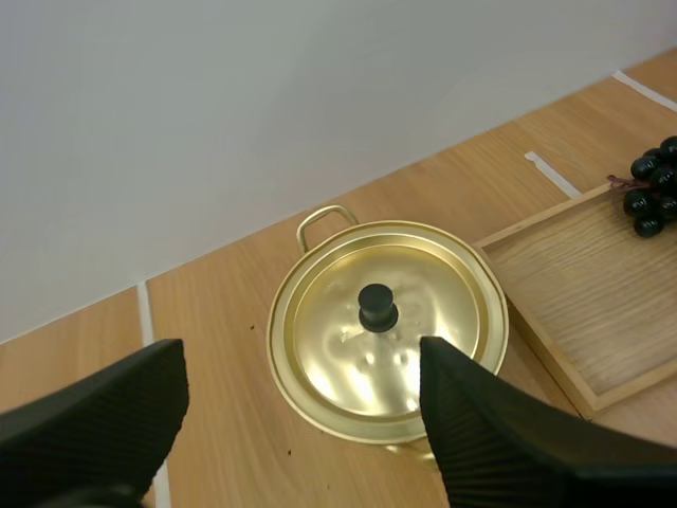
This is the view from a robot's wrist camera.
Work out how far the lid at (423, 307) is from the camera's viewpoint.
Close to 28.8 centimetres.
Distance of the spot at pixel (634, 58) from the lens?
Approximately 48.9 centimetres.
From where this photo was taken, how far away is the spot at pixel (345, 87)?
I'd estimate 37.9 centimetres.
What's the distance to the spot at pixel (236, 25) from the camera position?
That's 30.9 centimetres.
